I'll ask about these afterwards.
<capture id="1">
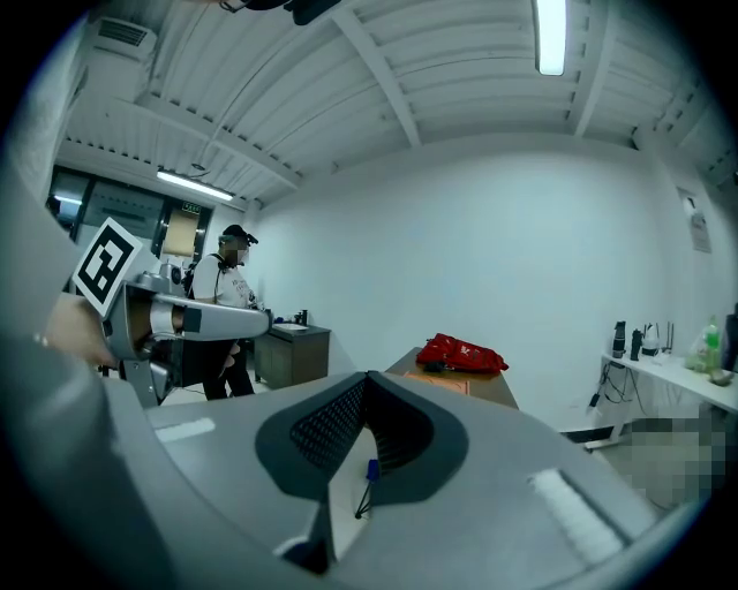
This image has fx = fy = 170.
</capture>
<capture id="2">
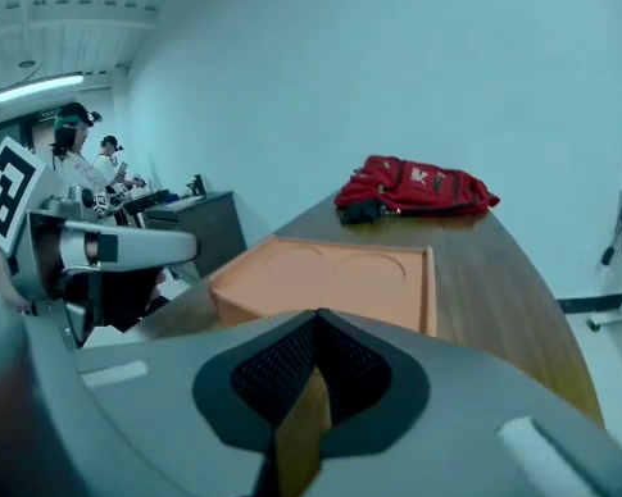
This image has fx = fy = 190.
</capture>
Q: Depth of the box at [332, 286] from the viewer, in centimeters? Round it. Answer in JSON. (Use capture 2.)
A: {"estimate_cm": 21}
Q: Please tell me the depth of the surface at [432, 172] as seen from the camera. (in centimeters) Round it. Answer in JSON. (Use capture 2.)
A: {"estimate_cm": 53}
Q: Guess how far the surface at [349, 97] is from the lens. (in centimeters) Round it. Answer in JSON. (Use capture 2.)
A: {"estimate_cm": 70}
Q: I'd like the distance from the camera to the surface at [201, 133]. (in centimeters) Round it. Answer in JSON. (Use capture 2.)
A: {"estimate_cm": 122}
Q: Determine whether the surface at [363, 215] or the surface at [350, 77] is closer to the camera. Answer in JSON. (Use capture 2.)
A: {"estimate": "surface at [363, 215]"}
